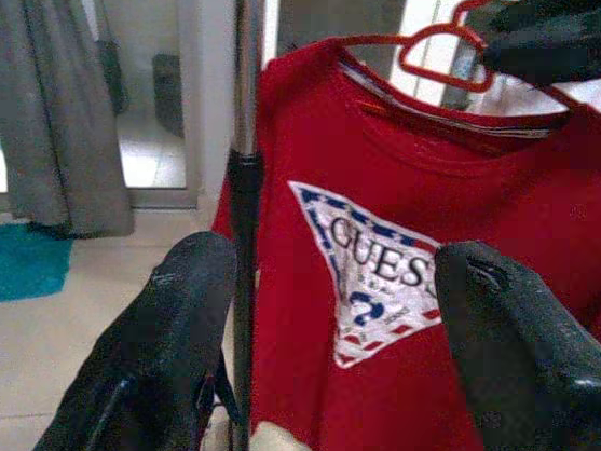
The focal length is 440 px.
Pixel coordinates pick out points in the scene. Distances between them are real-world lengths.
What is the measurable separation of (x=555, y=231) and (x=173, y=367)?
35.9cm

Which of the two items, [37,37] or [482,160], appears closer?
[482,160]

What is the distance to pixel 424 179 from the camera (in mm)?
383

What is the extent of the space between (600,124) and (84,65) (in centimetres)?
101.8

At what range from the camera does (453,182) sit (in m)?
0.371

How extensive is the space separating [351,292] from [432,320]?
89 millimetres

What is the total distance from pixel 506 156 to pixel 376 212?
12.7 centimetres

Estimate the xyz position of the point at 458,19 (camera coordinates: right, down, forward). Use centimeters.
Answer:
(11.0, -14.3, 30.4)

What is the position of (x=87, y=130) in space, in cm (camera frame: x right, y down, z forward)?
(-51.5, -23.1, 105.6)

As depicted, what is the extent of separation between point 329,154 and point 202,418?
36.4 centimetres

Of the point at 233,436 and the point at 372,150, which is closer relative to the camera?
the point at 372,150

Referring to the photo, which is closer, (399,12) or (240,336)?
(240,336)

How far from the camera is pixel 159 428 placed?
0.065 meters

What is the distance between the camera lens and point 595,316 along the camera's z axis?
0.366 m

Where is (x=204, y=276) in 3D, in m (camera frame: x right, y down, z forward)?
(-0.018, 0.009, 0.081)

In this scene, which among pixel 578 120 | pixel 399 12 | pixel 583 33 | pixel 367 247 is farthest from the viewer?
pixel 399 12

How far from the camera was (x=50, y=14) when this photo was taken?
922 mm

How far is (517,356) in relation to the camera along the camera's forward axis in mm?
68

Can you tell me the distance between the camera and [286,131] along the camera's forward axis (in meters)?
0.434

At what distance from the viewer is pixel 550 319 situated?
69mm

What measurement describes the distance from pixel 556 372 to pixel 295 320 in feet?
1.659

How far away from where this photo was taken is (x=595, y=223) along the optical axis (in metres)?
0.330

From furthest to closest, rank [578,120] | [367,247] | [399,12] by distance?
[399,12] → [367,247] → [578,120]
